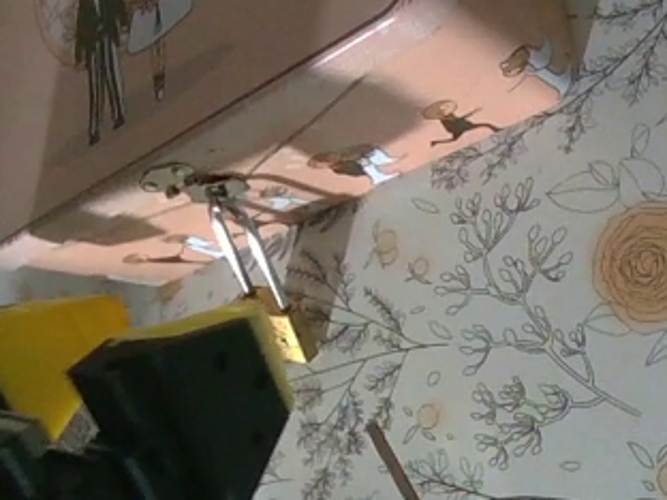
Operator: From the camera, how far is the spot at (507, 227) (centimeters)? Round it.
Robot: roughly 29 centimeters
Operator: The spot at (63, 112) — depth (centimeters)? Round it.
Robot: roughly 33 centimeters
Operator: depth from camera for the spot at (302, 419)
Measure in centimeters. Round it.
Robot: roughly 34 centimeters
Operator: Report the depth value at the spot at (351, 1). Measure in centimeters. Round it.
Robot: roughly 23 centimeters
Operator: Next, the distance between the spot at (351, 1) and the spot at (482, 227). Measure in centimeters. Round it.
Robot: roughly 10 centimeters
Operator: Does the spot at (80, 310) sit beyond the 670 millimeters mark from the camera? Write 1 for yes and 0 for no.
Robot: 0
